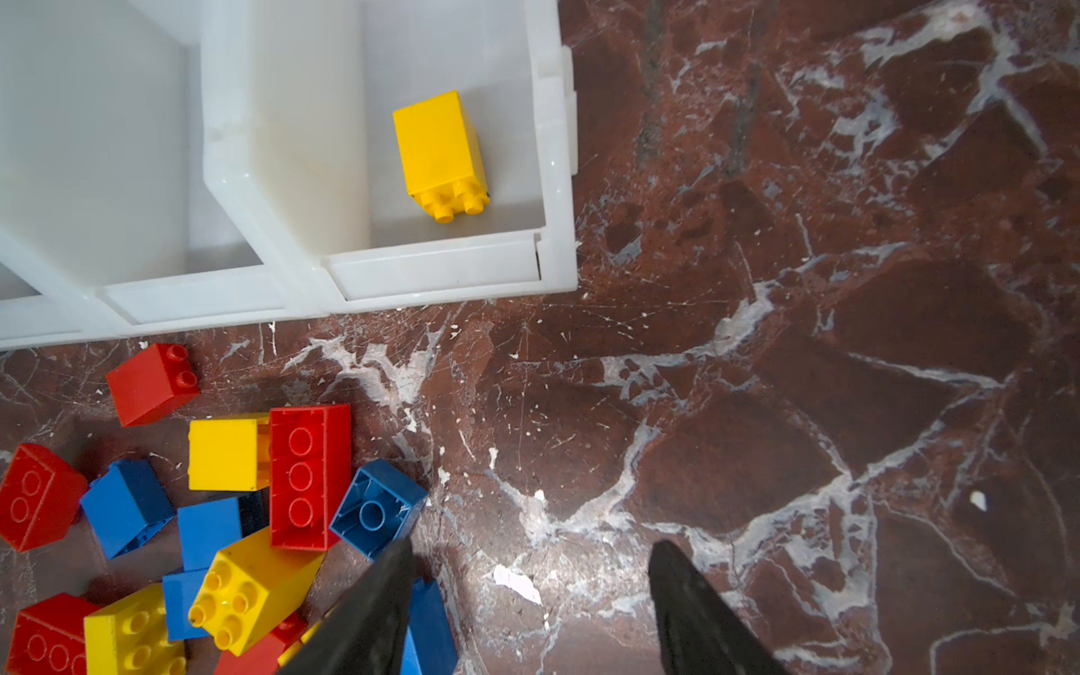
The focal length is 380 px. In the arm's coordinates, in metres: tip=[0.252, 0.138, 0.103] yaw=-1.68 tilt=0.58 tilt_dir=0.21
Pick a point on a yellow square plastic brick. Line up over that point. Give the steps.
Yellow square plastic brick: pixel (436, 132)
Going straight down, the gripper lands at: (561, 463)
Offset right in the image ≈ -0.050 m
Offset up in the image ≈ 0.142 m
Image right, in the arm's axes = (cos(yaw), sin(yaw)) = (cos(-1.68), sin(-1.68)) = (-0.109, -0.994)
Image up, in the arm's axes = (-sin(yaw), cos(yaw)) = (0.994, -0.109)
Move = offset right × image right + offset up × image up = -0.050 × (-0.109, -0.994) + 0.142 × (0.994, -0.109) = (0.147, 0.034) m
Target = tip + move = (0.252, 0.138) + (0.147, 0.034) = (0.399, 0.172) m
Length of the move = √(0.147² + 0.034²) = 0.151 m
Lined up before moving (within 0.02 m)? 0.151 ≥ 0.02, so no
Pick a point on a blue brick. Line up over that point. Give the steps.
Blue brick: pixel (125, 502)
Going straight down, the gripper lands at: (561, 463)
Offset right in the image ≈ -0.245 m
Offset up in the image ≈ -0.026 m
Image right, in the arm's axes = (cos(yaw), sin(yaw)) = (cos(-1.68), sin(-1.68)) = (-0.109, -0.994)
Image up, in the arm's axes = (-sin(yaw), cos(yaw)) = (0.994, -0.109)
Move = offset right × image right + offset up × image up = -0.245 × (-0.109, -0.994) + (-0.026) × (0.994, -0.109) = (0.001, 0.246) m
Target = tip + move = (0.252, 0.138) + (0.001, 0.246) = (0.253, 0.384) m
Length of the move = √(0.001² + 0.246²) = 0.246 m
Lined up before moving (within 0.02 m)? 0.246 ≥ 0.02, so no
